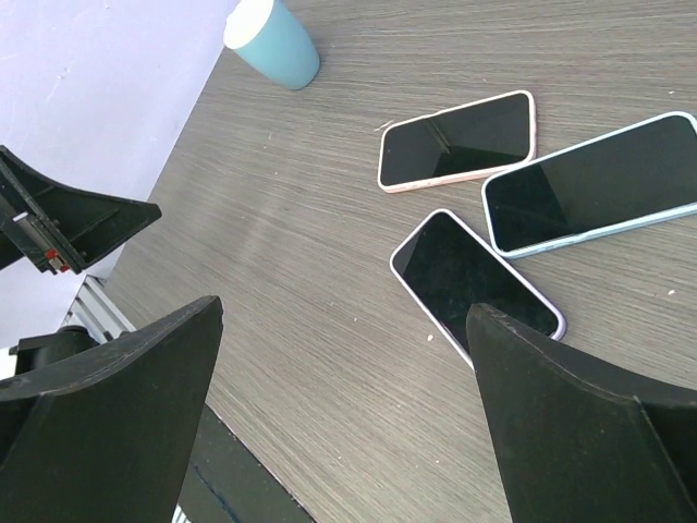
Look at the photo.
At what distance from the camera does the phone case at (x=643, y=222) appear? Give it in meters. Approx. 0.289m.
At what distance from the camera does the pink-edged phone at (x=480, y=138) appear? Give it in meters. Approx. 0.381m.
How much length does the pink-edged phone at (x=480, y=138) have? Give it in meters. Approx. 0.150m.
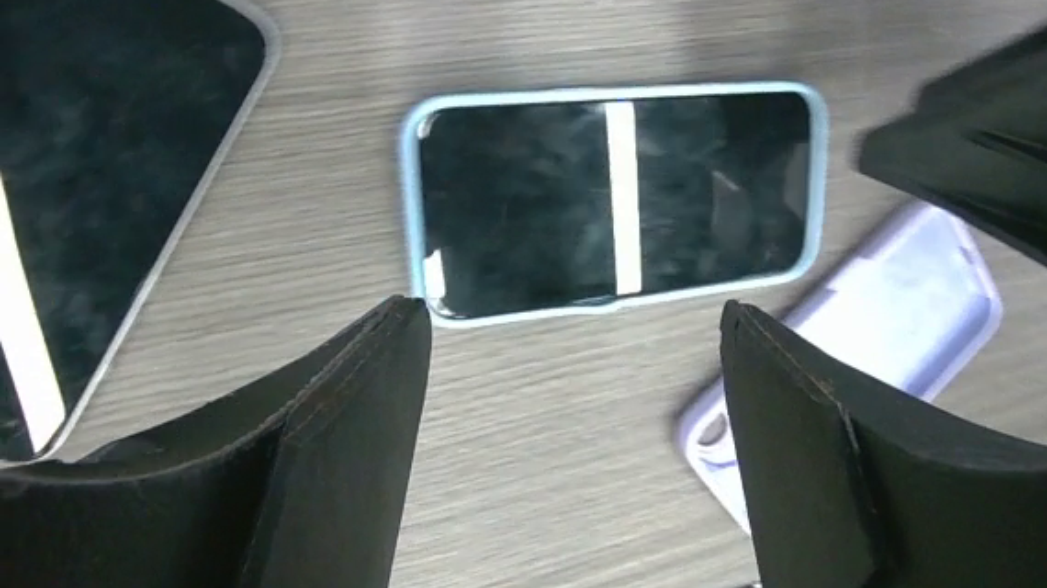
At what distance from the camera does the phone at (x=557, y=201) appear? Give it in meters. Approx. 0.238m.
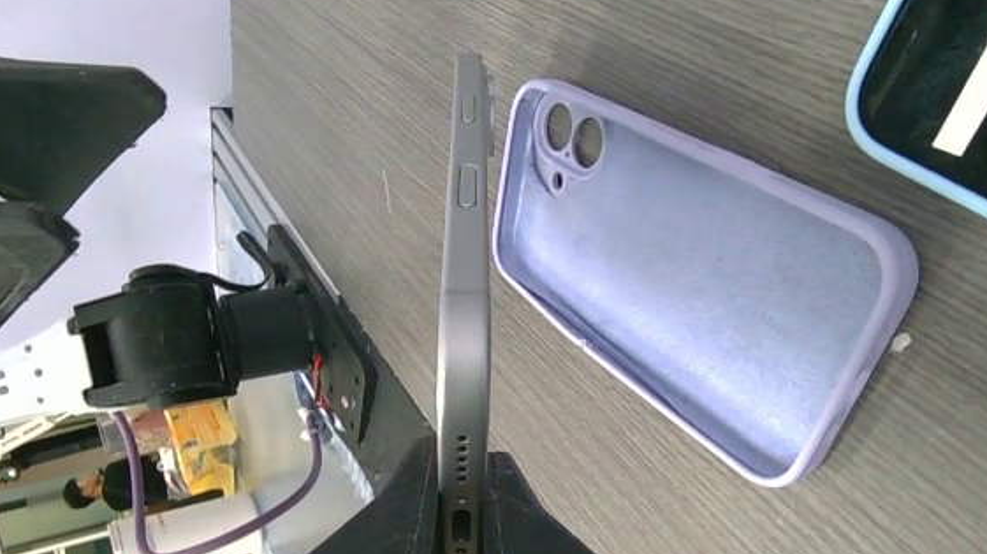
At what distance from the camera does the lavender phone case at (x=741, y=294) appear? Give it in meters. Approx. 0.193m.
